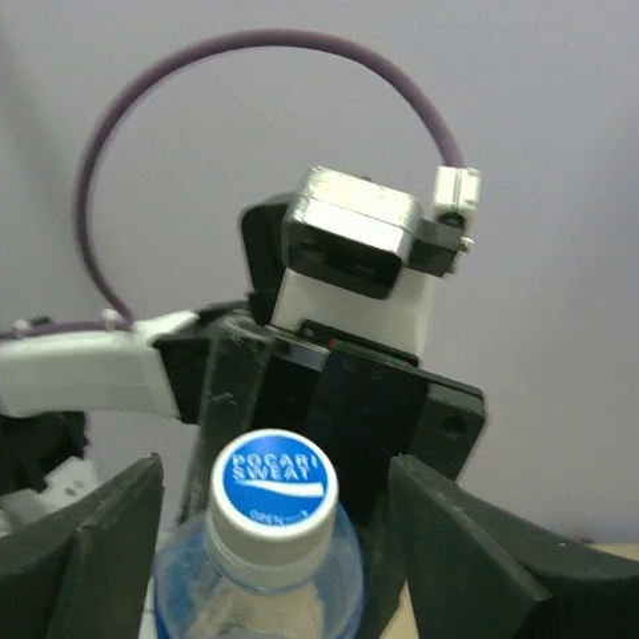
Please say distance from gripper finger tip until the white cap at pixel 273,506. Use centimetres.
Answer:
1.4 centimetres
